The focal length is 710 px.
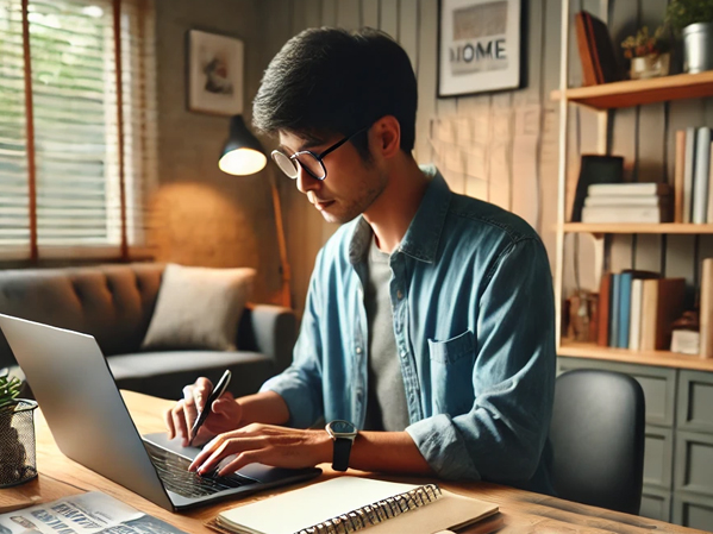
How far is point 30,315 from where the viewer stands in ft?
10.2

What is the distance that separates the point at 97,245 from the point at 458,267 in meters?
2.91

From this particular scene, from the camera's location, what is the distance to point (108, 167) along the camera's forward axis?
377 cm

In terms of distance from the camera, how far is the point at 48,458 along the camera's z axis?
1.06m

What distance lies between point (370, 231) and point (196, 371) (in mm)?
1851

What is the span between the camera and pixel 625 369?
244cm

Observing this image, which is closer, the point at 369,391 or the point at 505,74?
the point at 369,391

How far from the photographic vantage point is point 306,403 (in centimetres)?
142

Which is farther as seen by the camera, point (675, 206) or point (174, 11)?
point (174, 11)

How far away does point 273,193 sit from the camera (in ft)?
14.1

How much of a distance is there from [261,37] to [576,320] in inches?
110

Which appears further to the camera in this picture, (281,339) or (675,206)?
(281,339)

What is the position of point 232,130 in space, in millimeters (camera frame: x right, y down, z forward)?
(-607, -671, 3462)

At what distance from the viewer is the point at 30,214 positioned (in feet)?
11.3

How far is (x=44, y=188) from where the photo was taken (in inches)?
138

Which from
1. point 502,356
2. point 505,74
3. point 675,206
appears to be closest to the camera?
point 502,356

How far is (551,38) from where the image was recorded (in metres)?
3.16

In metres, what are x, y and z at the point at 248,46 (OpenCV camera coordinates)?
(-0.67, -1.37, 4.38)

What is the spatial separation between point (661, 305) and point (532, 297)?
1548 millimetres

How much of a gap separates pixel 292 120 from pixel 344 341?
0.48 metres

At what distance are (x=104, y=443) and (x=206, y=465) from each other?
0.13 m

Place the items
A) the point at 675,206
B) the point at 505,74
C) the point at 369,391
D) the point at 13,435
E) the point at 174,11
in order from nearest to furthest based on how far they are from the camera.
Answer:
the point at 13,435
the point at 369,391
the point at 675,206
the point at 505,74
the point at 174,11

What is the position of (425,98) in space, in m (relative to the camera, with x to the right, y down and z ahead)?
(0.36, -0.87, 3.66)
